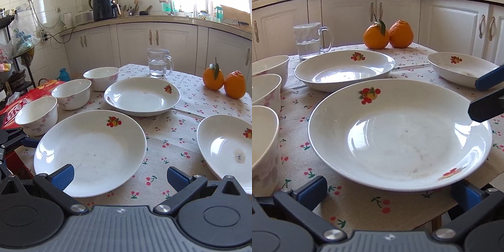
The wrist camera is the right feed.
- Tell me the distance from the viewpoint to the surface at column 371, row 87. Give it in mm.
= 248
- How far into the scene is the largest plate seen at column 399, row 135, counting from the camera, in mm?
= 198
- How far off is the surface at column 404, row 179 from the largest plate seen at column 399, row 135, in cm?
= 5.9
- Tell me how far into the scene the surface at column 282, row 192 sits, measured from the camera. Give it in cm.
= 8.7
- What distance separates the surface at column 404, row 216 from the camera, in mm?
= 126
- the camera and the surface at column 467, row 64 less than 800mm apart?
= yes
